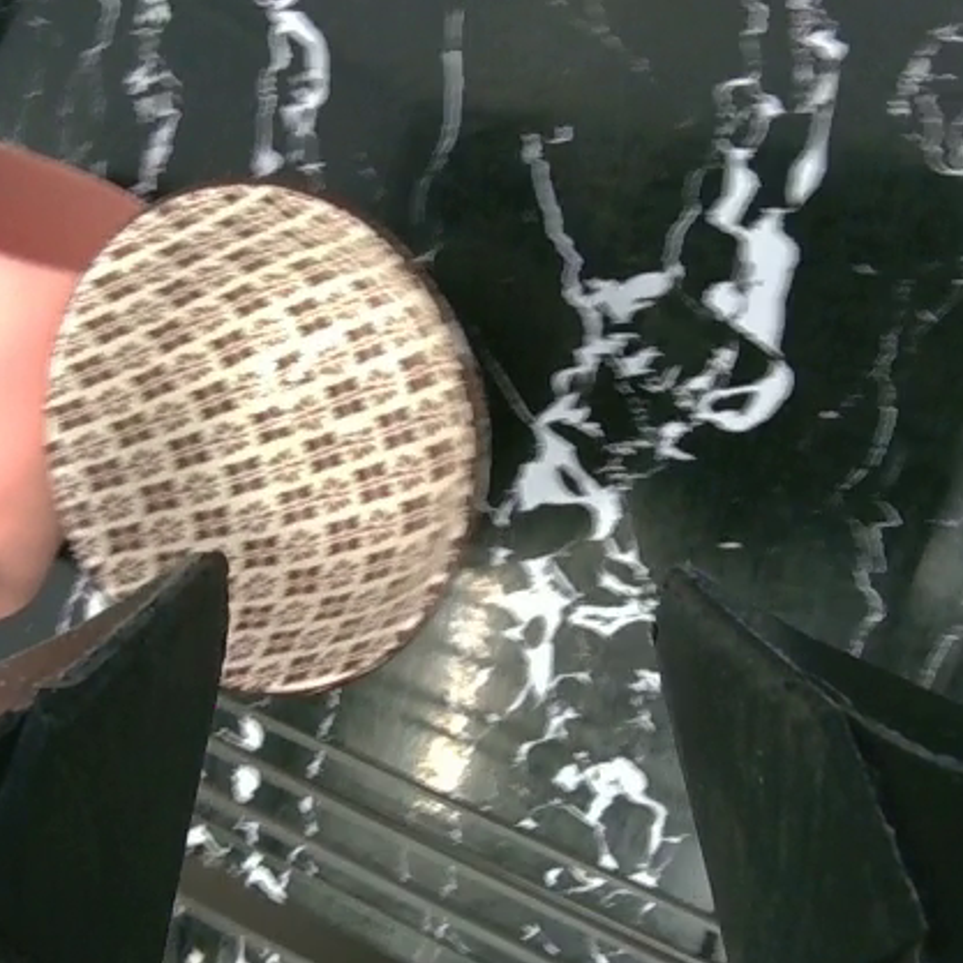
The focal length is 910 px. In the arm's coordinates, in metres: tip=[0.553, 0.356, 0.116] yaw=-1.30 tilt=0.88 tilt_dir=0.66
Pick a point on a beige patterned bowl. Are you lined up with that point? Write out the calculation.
Beige patterned bowl: pixel (266, 402)
Spot straight below the gripper: (589, 512)
Offset right in the picture ≈ -0.089 m
Offset up in the picture ≈ 0.029 m
Picture right, in the arm's axes = (cos(yaw), sin(yaw)) = (cos(-1.30), sin(-1.30)) = (0.267, -0.964)
Picture up, in the arm's axes = (-sin(yaw), cos(yaw)) = (0.964, 0.267)
Move = offset right × picture right + offset up × picture up = -0.089 × (0.267, -0.964) + 0.029 × (0.964, 0.267) = (0.004, 0.094) m
Goal = tip + move = (0.553, 0.356) + (0.004, 0.094) = (0.557, 0.450) m
Length of the move = √(0.004² + 0.094²) = 0.094 m
Lined up (within 0.02 m)? 0.094 ≥ 0.02, so no
